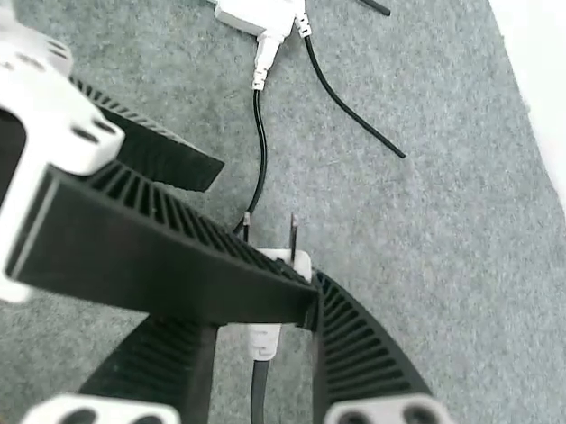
what is distance of the surface at [346, 89] to the camera
(A) 0.07m (B) 0.68m (C) 0.32m (D) 0.15m
C

Now determine: the surface at [436, 410] or the surface at [486, 134], which is farther from the camera?
(A) the surface at [436, 410] (B) the surface at [486, 134]
B

Which lies at a shorter distance from the camera: the surface at [7, 337] or the surface at [220, 130]?
(A) the surface at [220, 130] (B) the surface at [7, 337]
B

Compute the depth of the surface at [41, 213] in camera coordinates.
(A) 0.12m (B) 0.07m (C) 0.21m
B

Straight-line distance, the surface at [506, 171] to the surface at [436, 410]?
(A) 0.39m (B) 3.34m (C) 1.63m (D) 0.80m
A

Compute the depth of the surface at [506, 171] in camera coordinates.
(A) 0.58m (B) 0.40m
B

